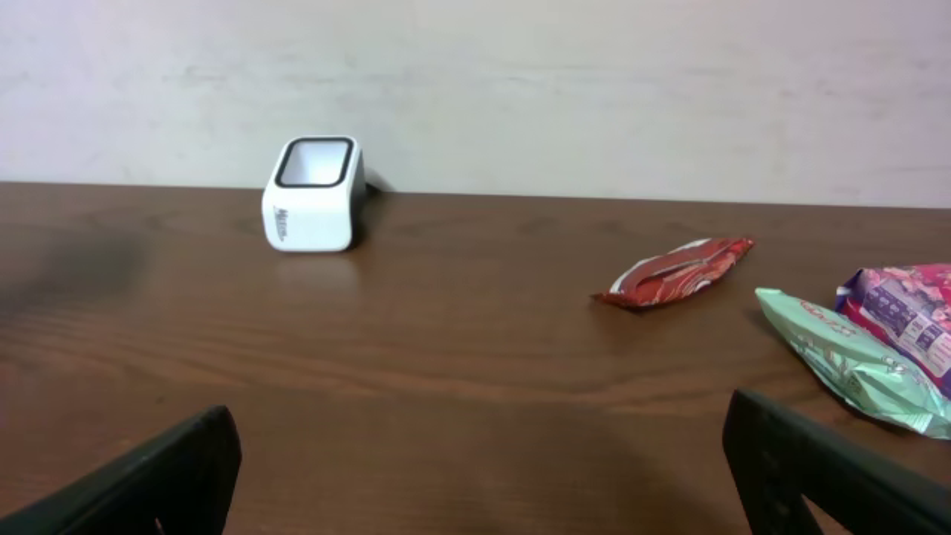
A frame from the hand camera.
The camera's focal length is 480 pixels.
(1) How far forward of the tool tip is the green packet at (x=872, y=378), along the tool axis? Reply in plain English.
Solution: About 15.2 cm along the axis.
(2) Is the red packet at (x=672, y=275) left or right of the gripper, and by how much? Reply in plain English.
Solution: From here, 16.7 cm right.
(3) How far forward, along the gripper's axis, is the red packet at (x=672, y=275) from the tips of the jaws? Reply in plain English.
Solution: I'd say 29.4 cm.
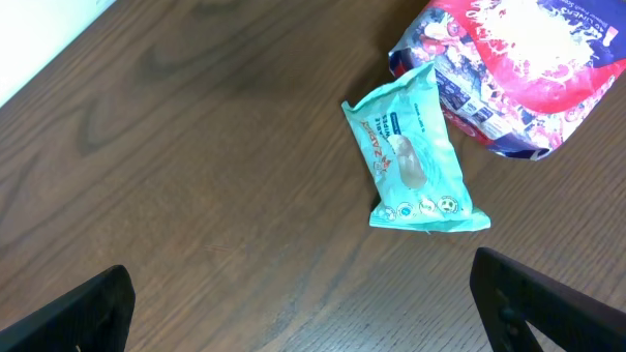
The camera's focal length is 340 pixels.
(4) How far forward of the tool tip is the teal packet at (x=394, y=119), along the tool axis? Reply in plain English.
Solution: About 17.2 cm along the axis.
(5) Is the teal packet at (x=394, y=119) left or right of the gripper, and by how much? Reply in plain English.
Solution: From here, 7.6 cm right.
